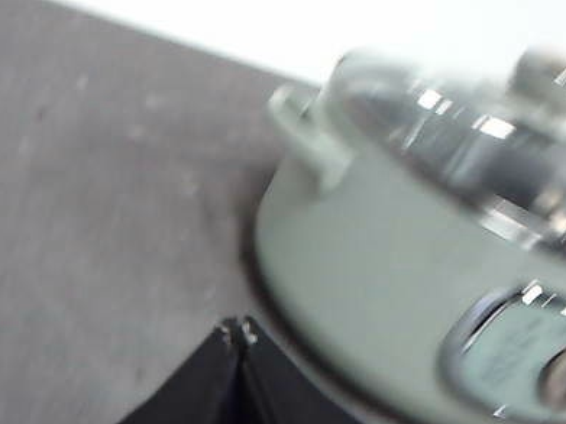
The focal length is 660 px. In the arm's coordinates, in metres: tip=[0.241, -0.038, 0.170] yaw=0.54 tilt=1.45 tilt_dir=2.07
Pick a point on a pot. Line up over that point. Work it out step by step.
Pot: pixel (446, 280)
Where the gripper would land: below the image
Error right in the image: about 0.132 m
Error up in the image: about 0.168 m
Image right, in the arm's axes = (cos(yaw), sin(yaw)) = (cos(0.54), sin(0.54)) = (0.858, 0.514)
Image up, in the arm's axes = (-sin(yaw), cos(yaw)) = (-0.514, 0.858)
Move = error right * image right + error up * image up = 0.132 * (0.858, 0.514) + 0.168 * (-0.514, 0.858) = (0.027, 0.212) m
Target = tip + move = (0.241, -0.038) + (0.027, 0.212) = (0.268, 0.174) m
Distance to move = sqrt(0.027^2 + 0.212^2) = 0.214 m
Lined up to begin with (within 0.02 m)? 0.214 >= 0.02, so no
